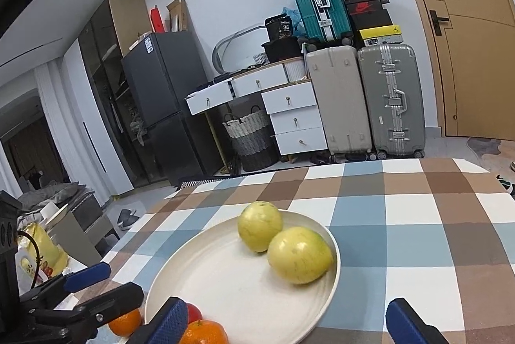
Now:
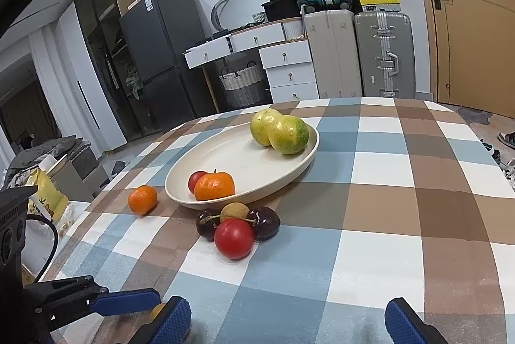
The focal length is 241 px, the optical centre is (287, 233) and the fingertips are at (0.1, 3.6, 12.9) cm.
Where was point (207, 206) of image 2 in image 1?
out of view
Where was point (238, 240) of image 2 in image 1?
out of view
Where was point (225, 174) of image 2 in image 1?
[214, 327]
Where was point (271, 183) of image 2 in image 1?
out of view
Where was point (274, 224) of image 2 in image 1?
out of view
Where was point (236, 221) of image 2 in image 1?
out of view
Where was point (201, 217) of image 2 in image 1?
out of view
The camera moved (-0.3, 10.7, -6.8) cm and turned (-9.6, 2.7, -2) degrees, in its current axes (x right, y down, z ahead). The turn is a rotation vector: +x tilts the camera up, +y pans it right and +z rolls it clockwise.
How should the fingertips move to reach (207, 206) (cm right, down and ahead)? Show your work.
Match in image 1: out of view, so can't triangulate
Estimated depth ≈ 23.7 cm
Right of the camera ≈ -8.2 cm
Down from the camera ≈ -2.7 cm
Offset = (right, down, depth) - fingertips = (-8.2, -2.7, 23.7) - (0.1, 3.6, 12.9) = (-8.3, -6.3, 10.8) cm
Would closing now pinch that exact spot? no
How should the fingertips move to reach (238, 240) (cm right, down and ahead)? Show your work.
Match in image 1: out of view, so can't triangulate
Estimated depth ≈ 19.6 cm
Right of the camera = (x - centre x) * depth / focal length = (238 - 287) * 19.6 / 241 = -4.0 cm
Down from the camera = (y - centre y) * depth / focal length = (240 - 233) * 19.6 / 241 = 0.6 cm
Offset = (right, down, depth) - fingertips = (-4.0, 0.6, 19.6) - (0.1, 3.6, 12.9) = (-4.1, -3.0, 6.7) cm
Would closing now pinch that exact spot? no
